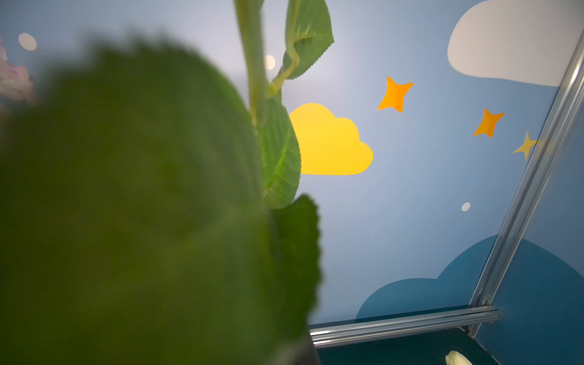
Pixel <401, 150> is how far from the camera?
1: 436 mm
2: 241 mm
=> 1
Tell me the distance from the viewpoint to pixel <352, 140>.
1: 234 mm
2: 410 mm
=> 2
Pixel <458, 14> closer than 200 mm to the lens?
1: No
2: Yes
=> 1
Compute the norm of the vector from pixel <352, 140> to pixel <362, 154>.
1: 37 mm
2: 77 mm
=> 1
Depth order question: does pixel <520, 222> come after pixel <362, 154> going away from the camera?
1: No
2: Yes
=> 2
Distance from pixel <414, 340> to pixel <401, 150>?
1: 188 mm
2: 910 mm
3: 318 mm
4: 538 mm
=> 4
